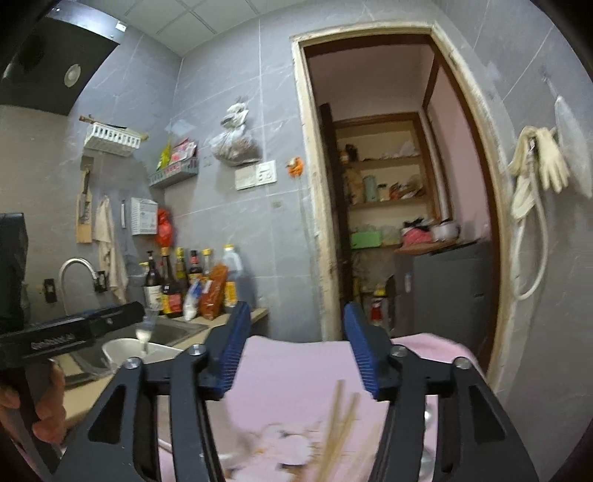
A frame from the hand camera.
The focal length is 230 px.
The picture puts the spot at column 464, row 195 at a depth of 120.7 cm.
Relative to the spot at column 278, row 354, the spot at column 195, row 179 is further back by 50.4 cm.
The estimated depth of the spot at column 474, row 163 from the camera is 93.7 cm.
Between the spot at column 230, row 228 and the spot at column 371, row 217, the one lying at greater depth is the spot at column 371, row 217.
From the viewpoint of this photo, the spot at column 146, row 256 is 88.1 cm away.
